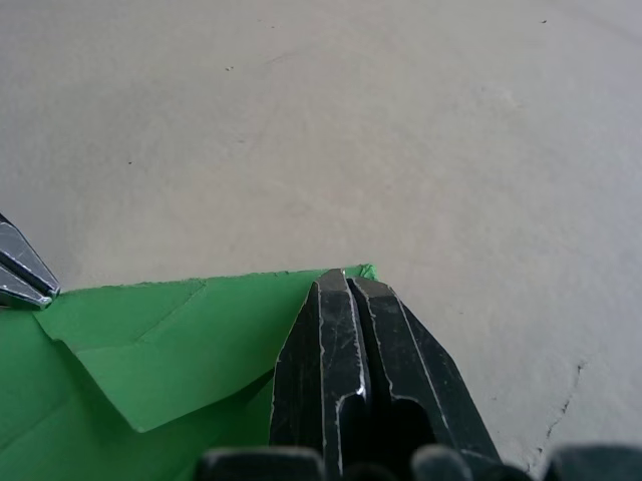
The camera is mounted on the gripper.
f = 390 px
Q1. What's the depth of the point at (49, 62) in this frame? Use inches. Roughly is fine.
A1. 7 inches

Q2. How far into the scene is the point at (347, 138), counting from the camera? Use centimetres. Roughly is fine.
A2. 14 centimetres

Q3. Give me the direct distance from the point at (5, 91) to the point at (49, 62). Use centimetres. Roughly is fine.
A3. 2 centimetres

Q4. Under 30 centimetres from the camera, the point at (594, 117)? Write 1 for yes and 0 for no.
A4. 1

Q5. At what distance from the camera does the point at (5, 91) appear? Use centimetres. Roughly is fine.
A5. 16 centimetres

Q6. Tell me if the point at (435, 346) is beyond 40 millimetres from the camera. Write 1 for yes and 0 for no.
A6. 1

